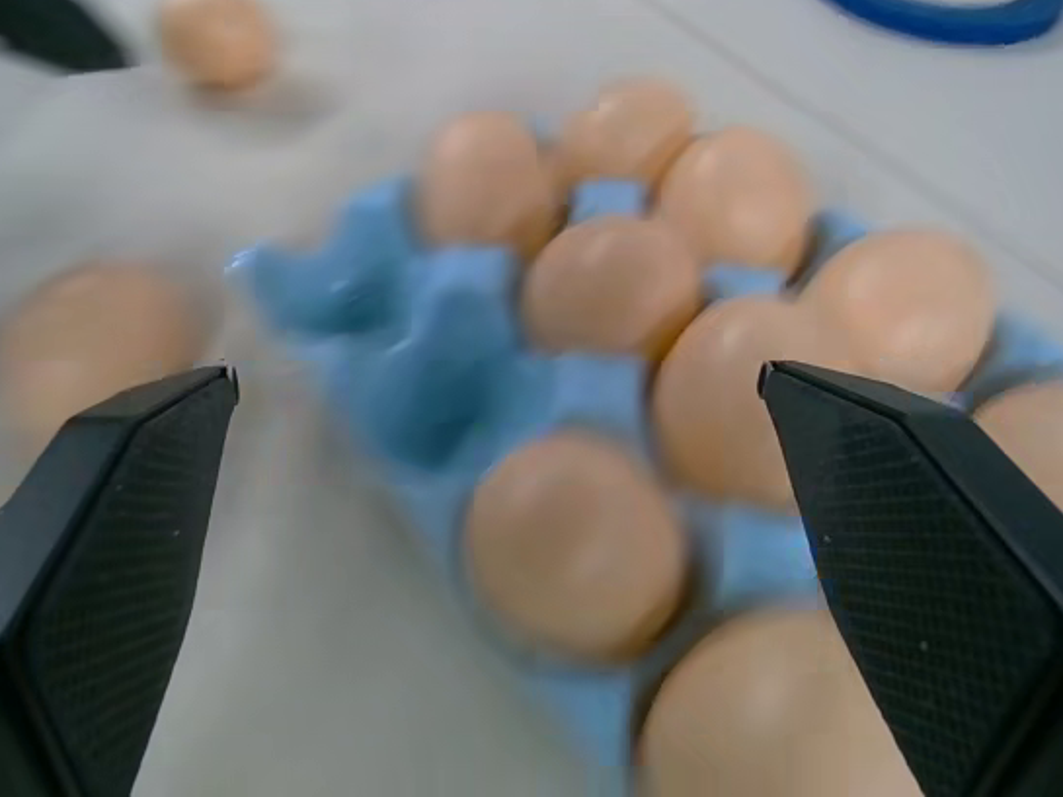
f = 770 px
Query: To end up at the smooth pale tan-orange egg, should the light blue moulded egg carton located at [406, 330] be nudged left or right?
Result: Right.
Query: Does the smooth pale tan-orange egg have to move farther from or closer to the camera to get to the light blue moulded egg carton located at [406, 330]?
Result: Farther.
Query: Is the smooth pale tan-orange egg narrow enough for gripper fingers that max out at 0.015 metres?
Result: Nope.
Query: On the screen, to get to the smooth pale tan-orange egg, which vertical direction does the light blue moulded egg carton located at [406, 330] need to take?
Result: Down.
